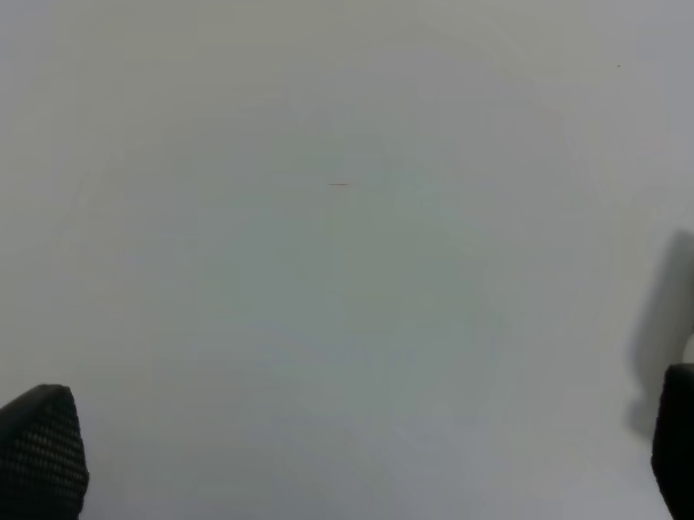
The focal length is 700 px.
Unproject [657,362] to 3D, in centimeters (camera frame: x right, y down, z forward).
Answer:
(17.7, 5.9, 40.1)

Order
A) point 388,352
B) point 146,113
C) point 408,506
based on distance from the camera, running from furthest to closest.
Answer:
point 146,113 > point 388,352 > point 408,506

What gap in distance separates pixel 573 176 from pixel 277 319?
0.225m

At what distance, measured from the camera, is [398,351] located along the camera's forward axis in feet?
1.291

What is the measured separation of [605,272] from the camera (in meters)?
0.433

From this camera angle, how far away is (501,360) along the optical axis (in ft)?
1.295

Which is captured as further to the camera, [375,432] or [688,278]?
[688,278]

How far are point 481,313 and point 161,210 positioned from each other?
0.205 metres

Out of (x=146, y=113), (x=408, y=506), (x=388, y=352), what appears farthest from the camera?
(x=146, y=113)

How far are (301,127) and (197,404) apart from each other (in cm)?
20.6

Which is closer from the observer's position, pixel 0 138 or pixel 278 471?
pixel 278 471

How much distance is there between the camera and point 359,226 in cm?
43.8

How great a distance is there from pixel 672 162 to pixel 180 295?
34.2 cm

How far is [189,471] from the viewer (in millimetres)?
349

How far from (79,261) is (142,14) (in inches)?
8.61

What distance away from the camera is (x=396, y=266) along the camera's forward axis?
424 mm

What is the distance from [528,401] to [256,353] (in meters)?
0.152

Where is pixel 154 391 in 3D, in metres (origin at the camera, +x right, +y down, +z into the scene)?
(-0.102, 0.070, 0.371)

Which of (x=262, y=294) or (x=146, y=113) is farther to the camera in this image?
(x=146, y=113)

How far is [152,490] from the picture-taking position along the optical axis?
343 mm

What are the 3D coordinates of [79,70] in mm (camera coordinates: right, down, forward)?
(-186, -132, 491)

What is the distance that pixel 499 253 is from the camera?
1.426ft

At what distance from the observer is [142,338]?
387 millimetres
